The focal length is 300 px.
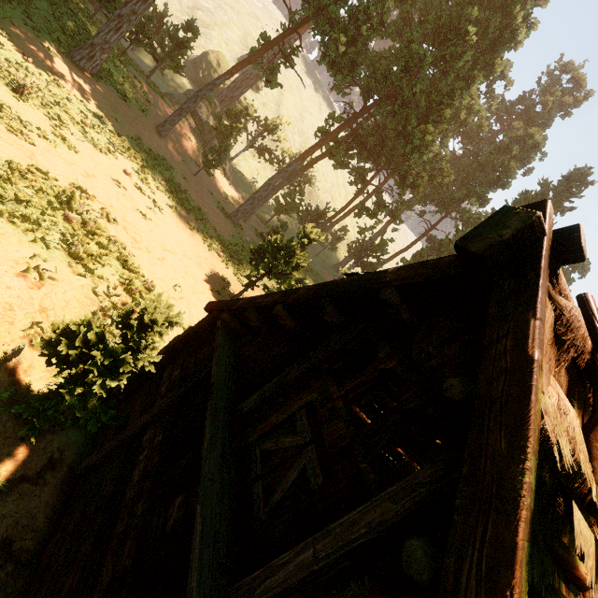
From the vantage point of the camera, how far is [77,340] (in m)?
4.70

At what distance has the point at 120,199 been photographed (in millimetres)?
12328

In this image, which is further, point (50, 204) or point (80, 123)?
point (80, 123)

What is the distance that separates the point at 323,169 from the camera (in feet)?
202

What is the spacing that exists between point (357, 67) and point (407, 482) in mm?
25326

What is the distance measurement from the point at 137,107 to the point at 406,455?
25418mm

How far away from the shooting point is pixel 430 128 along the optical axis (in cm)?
2131

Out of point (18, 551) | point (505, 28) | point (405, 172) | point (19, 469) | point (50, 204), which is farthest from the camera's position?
point (405, 172)

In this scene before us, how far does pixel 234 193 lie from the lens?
33562 mm

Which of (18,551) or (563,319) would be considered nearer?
(563,319)

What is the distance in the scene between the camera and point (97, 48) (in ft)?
53.7

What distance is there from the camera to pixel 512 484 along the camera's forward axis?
163 cm

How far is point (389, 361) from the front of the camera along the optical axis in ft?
11.1

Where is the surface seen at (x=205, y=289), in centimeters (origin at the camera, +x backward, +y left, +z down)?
(-1434, 450, -47)

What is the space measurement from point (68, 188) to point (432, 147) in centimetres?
2840

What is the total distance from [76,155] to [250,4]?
82694mm

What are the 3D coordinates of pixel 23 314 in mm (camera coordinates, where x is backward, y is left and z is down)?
(-6156, 5666, 317)

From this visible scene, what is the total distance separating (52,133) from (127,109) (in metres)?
9.30

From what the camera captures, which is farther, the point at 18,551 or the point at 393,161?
the point at 393,161

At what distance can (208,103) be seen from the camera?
31.5 meters

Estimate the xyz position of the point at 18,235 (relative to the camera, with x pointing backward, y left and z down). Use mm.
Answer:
(-6754, 6342, -1425)

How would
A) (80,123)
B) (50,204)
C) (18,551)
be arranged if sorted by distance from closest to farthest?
(18,551) < (50,204) < (80,123)

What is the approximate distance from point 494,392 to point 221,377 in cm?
390
